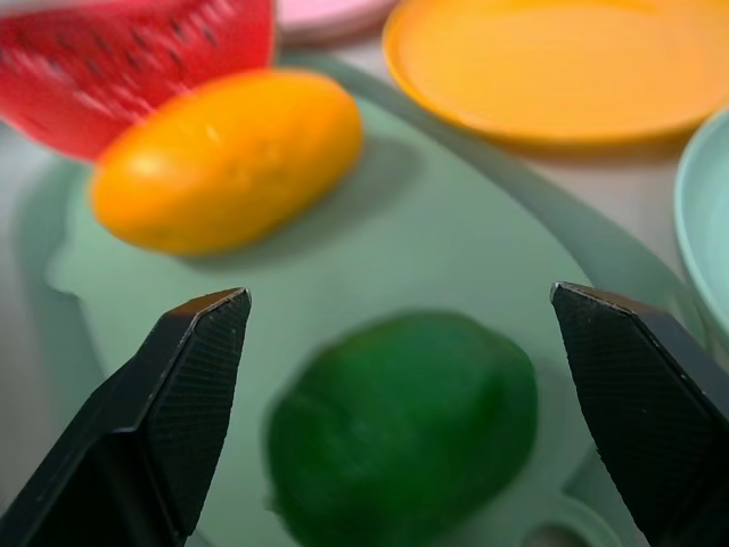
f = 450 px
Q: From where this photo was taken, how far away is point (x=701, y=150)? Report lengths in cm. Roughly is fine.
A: approx. 17 cm
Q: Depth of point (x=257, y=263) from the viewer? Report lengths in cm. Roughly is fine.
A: approx. 19 cm
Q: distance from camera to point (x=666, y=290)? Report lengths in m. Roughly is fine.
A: approx. 0.15 m
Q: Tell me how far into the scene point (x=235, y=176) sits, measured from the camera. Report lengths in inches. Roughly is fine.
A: approx. 6 in
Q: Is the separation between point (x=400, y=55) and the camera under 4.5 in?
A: no
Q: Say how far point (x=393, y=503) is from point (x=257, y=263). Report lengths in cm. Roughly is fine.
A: approx. 12 cm
